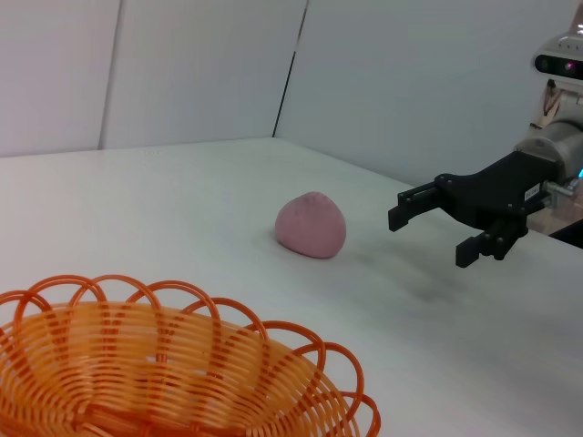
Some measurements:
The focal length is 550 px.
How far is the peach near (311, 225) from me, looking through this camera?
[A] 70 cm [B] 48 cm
[B] 48 cm
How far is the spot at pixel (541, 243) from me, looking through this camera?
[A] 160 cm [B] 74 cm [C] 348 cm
[B] 74 cm
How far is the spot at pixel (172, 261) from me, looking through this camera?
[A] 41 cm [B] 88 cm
[A] 41 cm
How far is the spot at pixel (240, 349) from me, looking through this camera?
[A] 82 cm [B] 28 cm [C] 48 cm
[B] 28 cm
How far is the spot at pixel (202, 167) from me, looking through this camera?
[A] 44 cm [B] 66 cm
[B] 66 cm
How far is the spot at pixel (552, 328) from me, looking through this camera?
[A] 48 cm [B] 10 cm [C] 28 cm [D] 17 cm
[A] 48 cm
